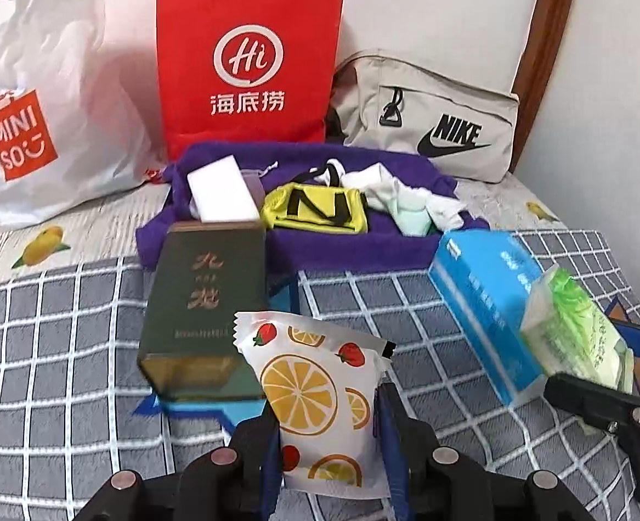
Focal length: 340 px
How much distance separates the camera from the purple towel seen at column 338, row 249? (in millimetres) Approx. 297 millimetres.
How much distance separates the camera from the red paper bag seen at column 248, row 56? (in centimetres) Approx. 35.7 centimetres.
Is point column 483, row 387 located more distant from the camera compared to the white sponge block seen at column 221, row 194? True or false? False.
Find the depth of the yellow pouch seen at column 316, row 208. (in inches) Approx. 13.7 inches.
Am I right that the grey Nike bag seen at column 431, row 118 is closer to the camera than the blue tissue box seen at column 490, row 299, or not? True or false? False.
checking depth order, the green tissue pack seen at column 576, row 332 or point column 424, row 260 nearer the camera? The green tissue pack seen at column 576, row 332.
